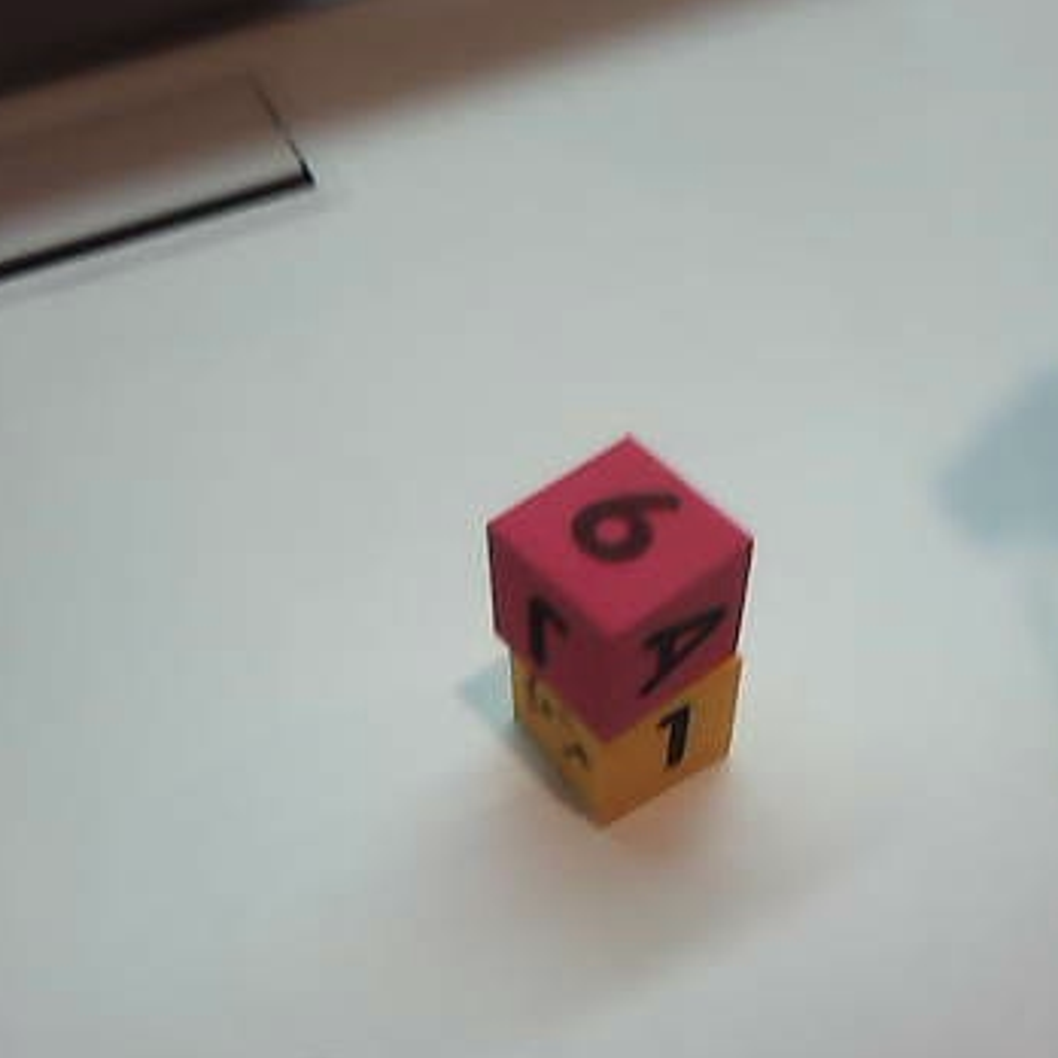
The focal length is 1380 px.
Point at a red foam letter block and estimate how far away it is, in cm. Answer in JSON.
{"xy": [618, 563], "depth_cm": 35.7}
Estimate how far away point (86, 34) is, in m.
0.673
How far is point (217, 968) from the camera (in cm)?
40.1
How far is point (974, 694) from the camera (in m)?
0.446
